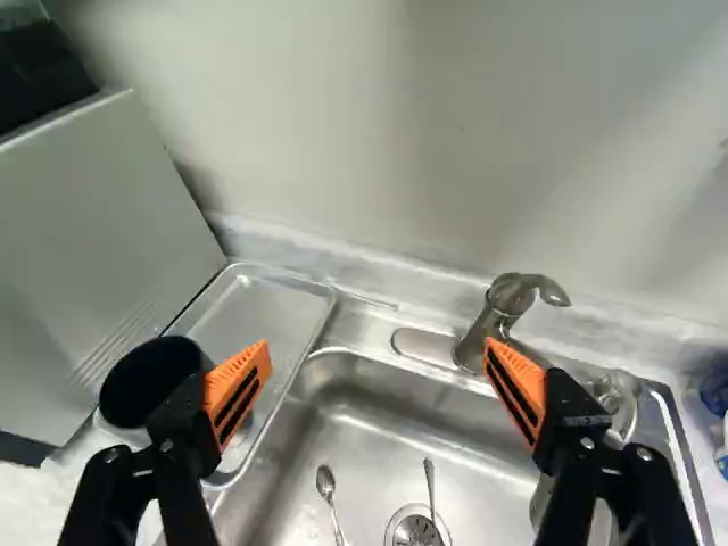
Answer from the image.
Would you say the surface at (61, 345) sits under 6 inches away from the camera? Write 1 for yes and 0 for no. 0
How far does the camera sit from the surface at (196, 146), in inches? Looks like 17.0 inches.
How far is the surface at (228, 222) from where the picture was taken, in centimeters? I'd estimate 51.7 centimeters.
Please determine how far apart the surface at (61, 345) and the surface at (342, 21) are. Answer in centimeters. Roughly 46.6 centimeters.
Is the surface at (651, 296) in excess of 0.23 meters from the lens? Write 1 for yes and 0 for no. 1
